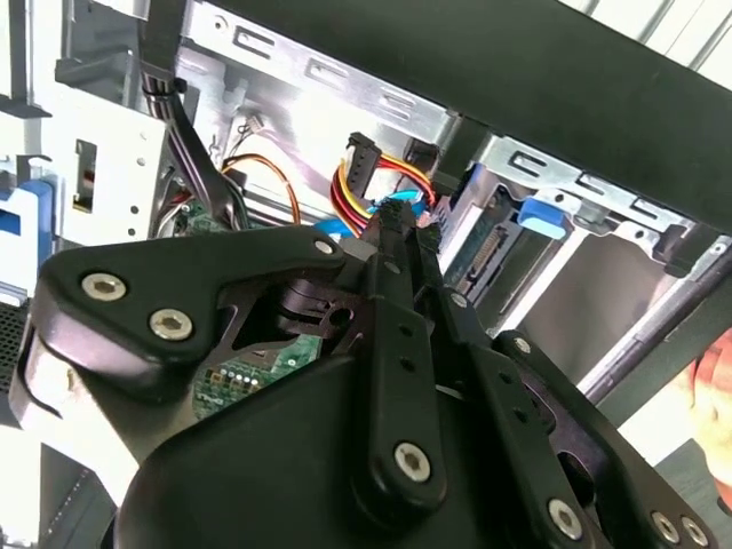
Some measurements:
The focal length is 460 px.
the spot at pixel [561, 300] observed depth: 27.1 cm
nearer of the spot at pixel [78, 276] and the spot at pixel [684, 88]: the spot at pixel [78, 276]
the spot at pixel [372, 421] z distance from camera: 6.7 cm
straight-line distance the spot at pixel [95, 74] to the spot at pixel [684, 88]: 19.1 cm
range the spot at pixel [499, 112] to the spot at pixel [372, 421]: 10.3 cm
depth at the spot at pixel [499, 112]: 13.3 cm
